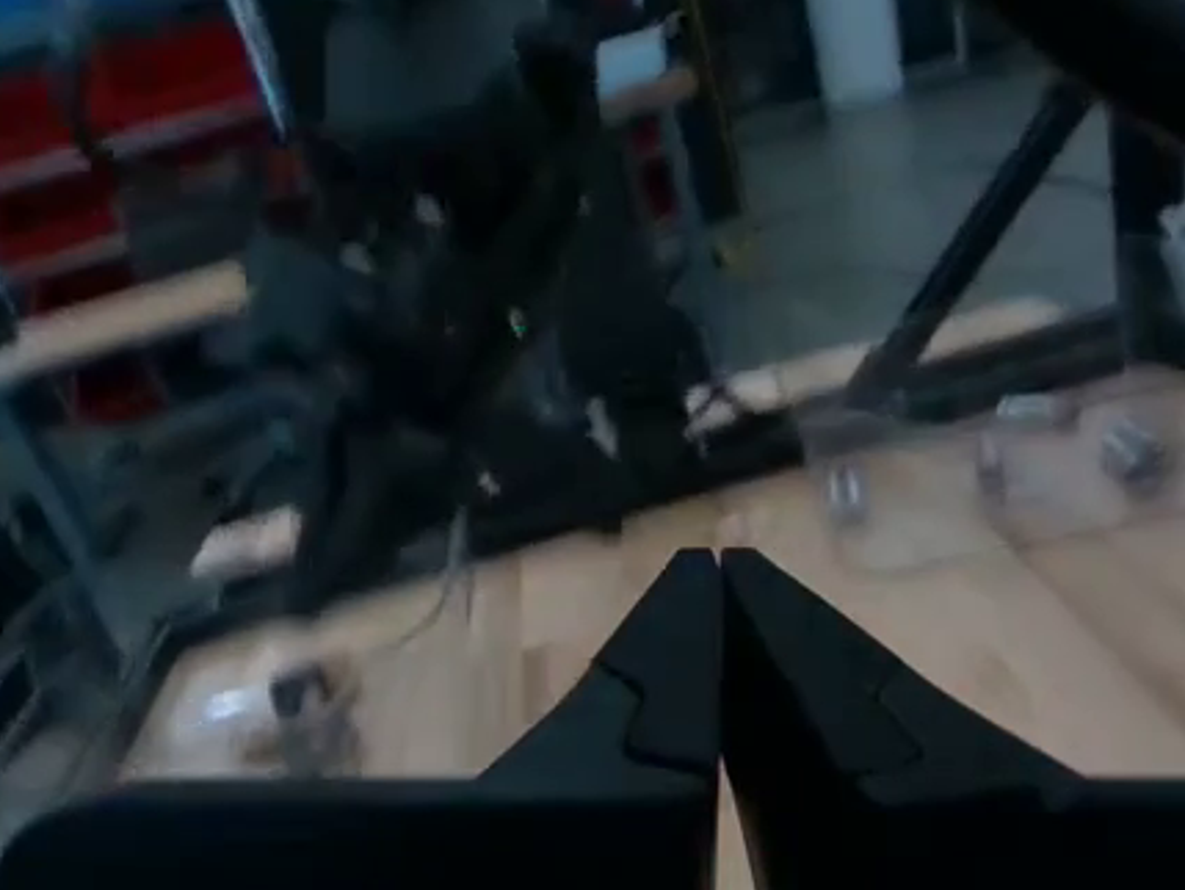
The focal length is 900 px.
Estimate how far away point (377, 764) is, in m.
0.462
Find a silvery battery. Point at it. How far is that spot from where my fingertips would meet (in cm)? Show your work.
Where the fingertips would meet: at (710, 590), depth ≈ 11.0 cm
Silvery battery: at (1133, 454), depth ≈ 52.4 cm
Ahead = object depth - fingertip depth = 52.4 - 11.0 = 41.4 cm
Right of the fingertips ≈ 28.8 cm
Down from the fingertips ≈ -0.7 cm
Distance = √(ahead² + right² + down²) = √(41.4² + 28.8² + (-0.7)²) = 50.4 cm
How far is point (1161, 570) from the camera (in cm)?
44.2
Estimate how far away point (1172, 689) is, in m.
0.375
